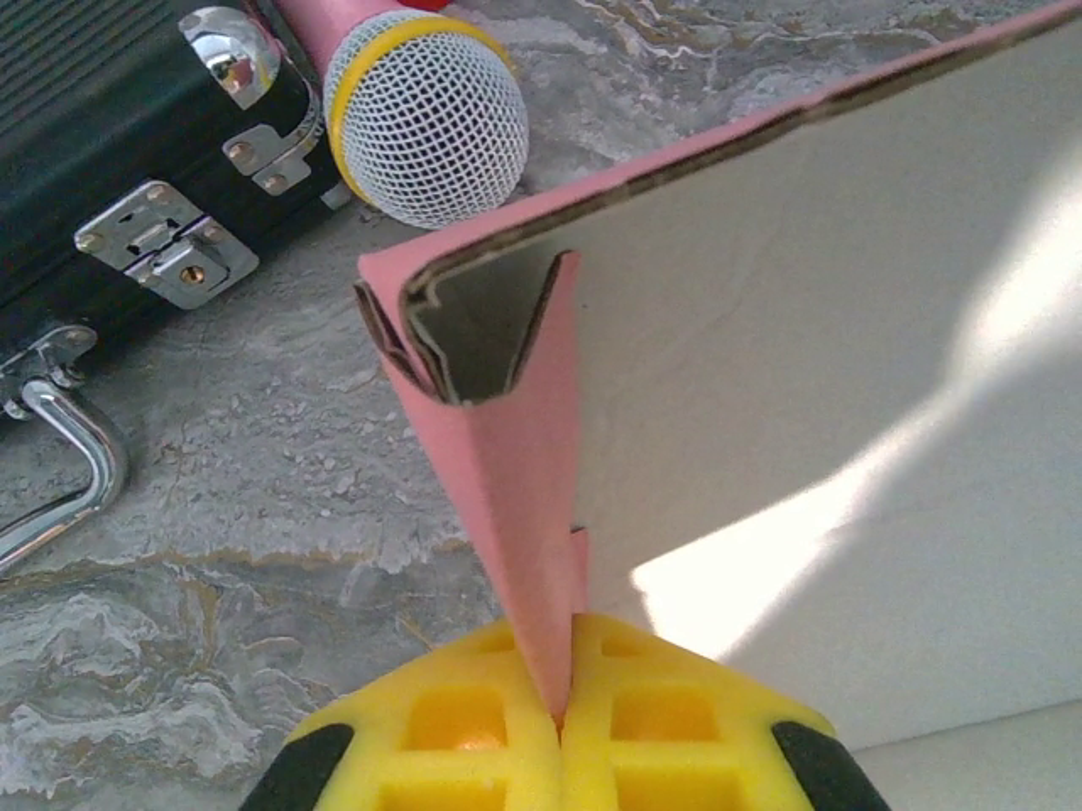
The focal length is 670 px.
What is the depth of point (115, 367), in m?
0.206
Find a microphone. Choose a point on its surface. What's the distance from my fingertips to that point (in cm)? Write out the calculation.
Where the fingertips would meet: at (558, 656), depth ≈ 9.3 cm
Microphone: at (423, 108), depth ≈ 15.3 cm
Forward = object depth − fingertip depth = 15.3 − 9.3 = 6.0 cm
Right of the fingertips ≈ -3.1 cm
Down from the fingertips ≈ -10.4 cm
Total distance = √(forward² + right² + down²) = √(6.0² + (-3.1)² + (-10.4)²) = 12.4 cm
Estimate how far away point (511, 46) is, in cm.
21.1
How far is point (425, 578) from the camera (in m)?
0.167
